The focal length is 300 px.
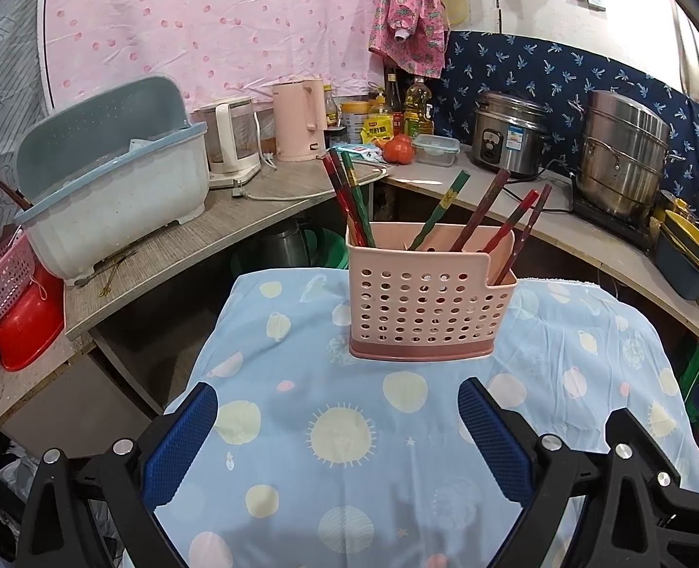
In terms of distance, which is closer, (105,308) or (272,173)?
(105,308)

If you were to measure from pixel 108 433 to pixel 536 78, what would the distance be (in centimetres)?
165.4

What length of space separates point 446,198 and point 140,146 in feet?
1.941

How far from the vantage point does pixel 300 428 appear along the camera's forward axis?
0.274 meters

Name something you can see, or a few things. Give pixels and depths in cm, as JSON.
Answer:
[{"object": "pink kettle", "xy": [298, 120], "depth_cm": 73.3}, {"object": "blue-grey dish drainer", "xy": [110, 183], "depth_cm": 35.1}, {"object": "rice cooker", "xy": [509, 129], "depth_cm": 71.0}, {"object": "pink perforated utensil holder", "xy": [425, 299], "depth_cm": 29.7}, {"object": "tomato", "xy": [397, 149], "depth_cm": 82.8}, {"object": "blue patterned tablecloth", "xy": [345, 465], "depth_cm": 24.5}]

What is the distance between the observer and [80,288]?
36.8 cm

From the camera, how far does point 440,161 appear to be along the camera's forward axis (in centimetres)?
83.8

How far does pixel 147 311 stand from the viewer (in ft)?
2.325

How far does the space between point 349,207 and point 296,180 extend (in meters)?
0.422

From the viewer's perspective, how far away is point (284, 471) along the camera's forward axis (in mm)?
238

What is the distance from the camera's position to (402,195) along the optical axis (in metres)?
0.886

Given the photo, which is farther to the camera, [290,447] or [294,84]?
[294,84]

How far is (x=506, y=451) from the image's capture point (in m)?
0.068

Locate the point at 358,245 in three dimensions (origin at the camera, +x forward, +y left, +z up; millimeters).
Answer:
(315, -9, 41)

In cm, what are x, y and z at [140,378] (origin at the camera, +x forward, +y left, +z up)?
(53.4, 47.4, -21.3)

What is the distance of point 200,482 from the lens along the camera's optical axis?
8.63 inches

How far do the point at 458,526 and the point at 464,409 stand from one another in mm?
196

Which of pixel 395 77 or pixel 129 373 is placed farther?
pixel 395 77
